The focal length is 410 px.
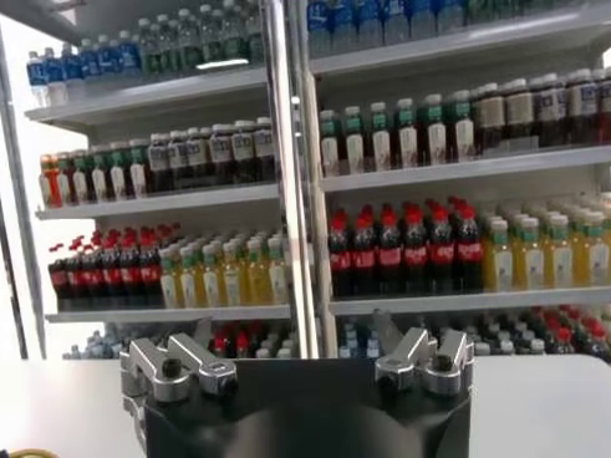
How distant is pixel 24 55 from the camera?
1979 mm

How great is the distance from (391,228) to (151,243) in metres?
0.759

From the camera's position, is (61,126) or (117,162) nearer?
(117,162)

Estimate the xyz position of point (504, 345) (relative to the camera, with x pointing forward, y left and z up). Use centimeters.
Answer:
(113.3, -53.5, -31.4)

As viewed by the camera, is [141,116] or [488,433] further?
[141,116]

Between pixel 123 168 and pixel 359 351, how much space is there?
94.5cm

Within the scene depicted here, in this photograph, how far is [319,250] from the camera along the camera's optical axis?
1.175 m

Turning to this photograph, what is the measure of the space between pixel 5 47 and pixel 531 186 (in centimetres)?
245.4

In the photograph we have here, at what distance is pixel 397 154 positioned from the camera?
1191mm

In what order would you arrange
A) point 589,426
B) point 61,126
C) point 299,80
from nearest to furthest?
point 589,426, point 299,80, point 61,126

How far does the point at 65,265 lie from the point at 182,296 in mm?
437

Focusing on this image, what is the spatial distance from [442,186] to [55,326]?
6.724 feet

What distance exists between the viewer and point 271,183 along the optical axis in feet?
3.966

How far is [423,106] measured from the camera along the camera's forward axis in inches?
45.48

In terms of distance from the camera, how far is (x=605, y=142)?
1.090 m

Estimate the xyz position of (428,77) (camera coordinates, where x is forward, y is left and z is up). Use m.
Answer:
(1.359, -0.396, 0.488)

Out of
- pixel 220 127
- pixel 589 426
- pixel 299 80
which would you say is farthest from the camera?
pixel 220 127

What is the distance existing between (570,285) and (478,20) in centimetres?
74.9

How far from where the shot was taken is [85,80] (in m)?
1.342

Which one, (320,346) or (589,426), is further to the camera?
(320,346)

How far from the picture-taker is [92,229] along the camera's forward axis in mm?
1745

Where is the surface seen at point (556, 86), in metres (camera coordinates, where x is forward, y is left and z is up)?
(1.096, -0.646, 0.366)

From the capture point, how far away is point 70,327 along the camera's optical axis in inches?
83.39
